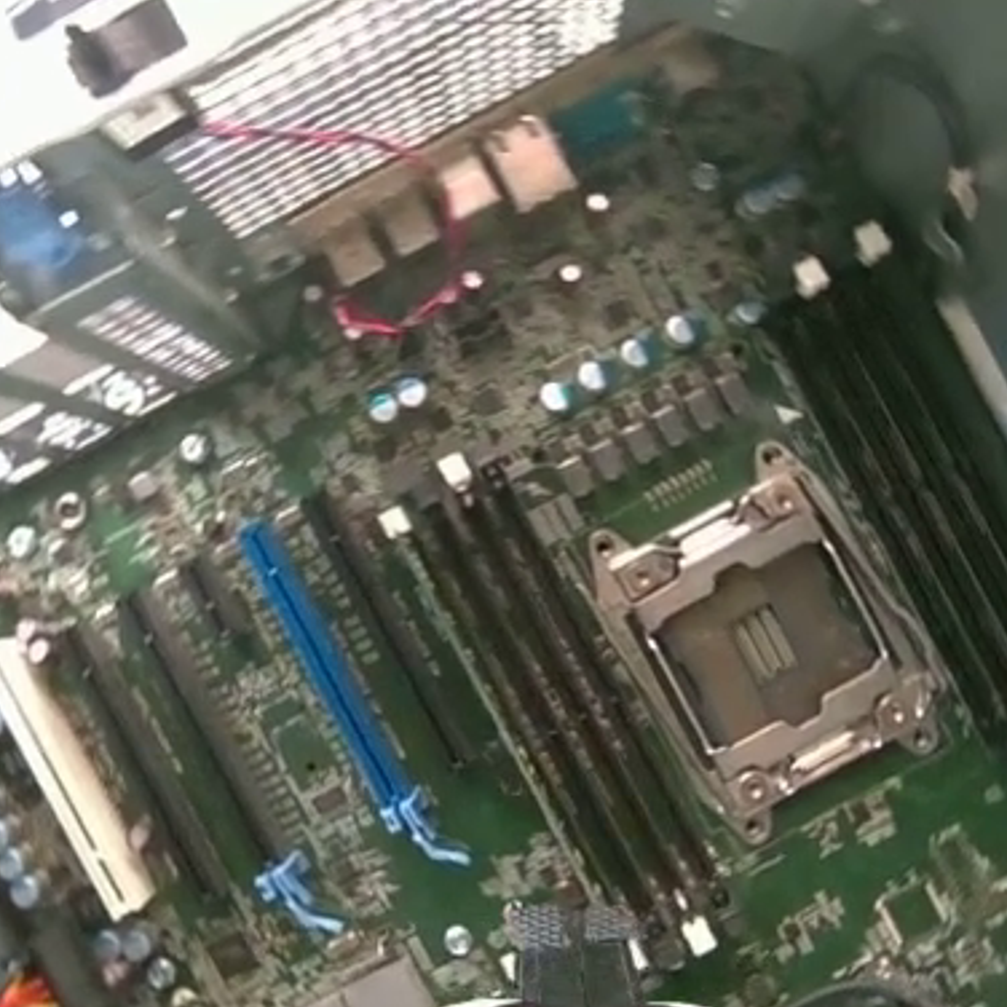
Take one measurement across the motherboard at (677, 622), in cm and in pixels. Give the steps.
Real span ≈ 31.5 cm
Edge pixels: (72, 942), (1005, 450)
Span in the image = √((1005 - 72)² + (942 - 450)²) = 1055 px
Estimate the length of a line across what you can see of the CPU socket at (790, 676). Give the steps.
Real span ≈ 8.5 cm
Edge pixels: (703, 514), (839, 766)
Span in the image = √((839 - 703)² + (766 - 514)²) = 286 px
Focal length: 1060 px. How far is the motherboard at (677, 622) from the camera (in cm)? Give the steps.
Depth = focal length × real span / span in the image = 1060 × 31.5 / 1055 = 31.6 cm
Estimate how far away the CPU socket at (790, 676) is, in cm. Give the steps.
Depth = focal length × real span / span in the image = 1060 × 8.5 / 286 = 31.5 cm
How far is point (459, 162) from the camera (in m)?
0.288
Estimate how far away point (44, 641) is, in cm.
30.7
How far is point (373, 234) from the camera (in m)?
0.302
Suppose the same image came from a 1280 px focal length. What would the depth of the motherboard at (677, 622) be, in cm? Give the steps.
Depth = focal length × real span / span in the image = 1280 × 31.5 / 1055 = 38.2 cm
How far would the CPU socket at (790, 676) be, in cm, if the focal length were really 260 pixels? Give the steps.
Depth = focal length × real span / span in the image = 260 × 8.5 / 286 = 7.7 cm
